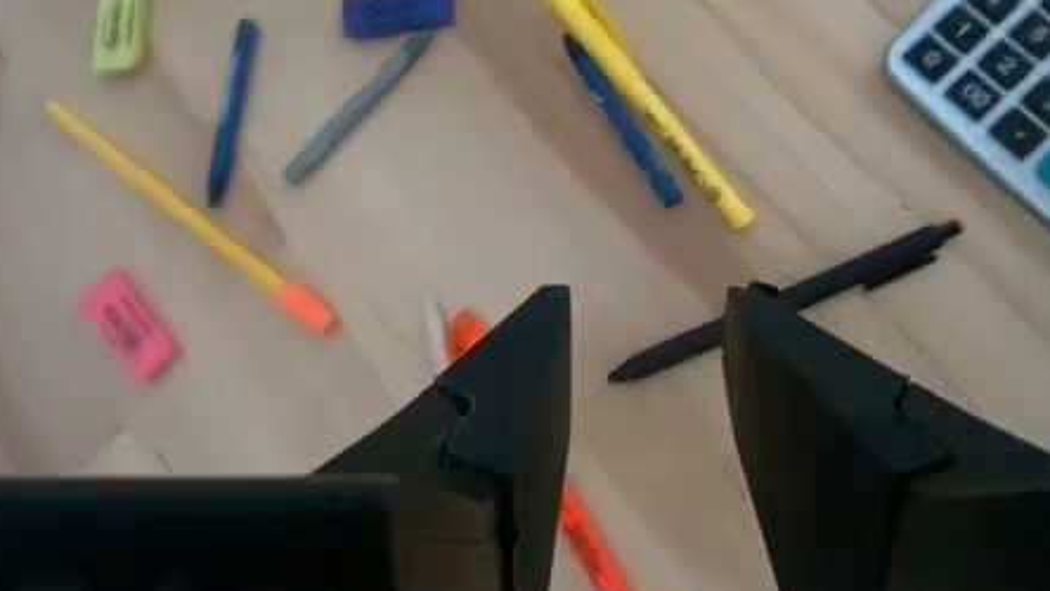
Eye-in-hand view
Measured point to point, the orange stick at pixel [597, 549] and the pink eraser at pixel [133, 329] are 20cm apart.
